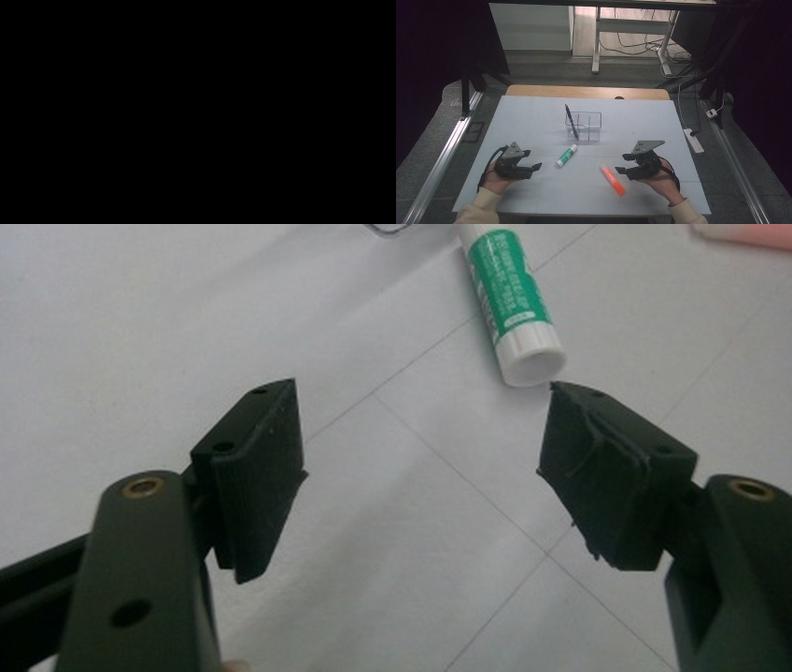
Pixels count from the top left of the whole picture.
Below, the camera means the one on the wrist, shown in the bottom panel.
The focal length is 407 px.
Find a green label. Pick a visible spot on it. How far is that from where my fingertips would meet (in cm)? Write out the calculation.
Where the fingertips would meet: at (414, 430), depth ≈ 10.8 cm
Green label: at (508, 303), depth ≈ 16.6 cm
Forward = object depth - fingertip depth = 16.6 - 10.8 = 5.8 cm
Right of the fingertips ≈ 4.2 cm
Down from the fingertips ≈ -5.5 cm
Total distance = √(forward² + right² + down²) = √(5.8² + 4.2² + (-5.5)²) = 9.0 cm
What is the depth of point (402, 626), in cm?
13.1
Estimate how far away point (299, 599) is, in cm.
13.4
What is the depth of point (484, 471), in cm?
15.6
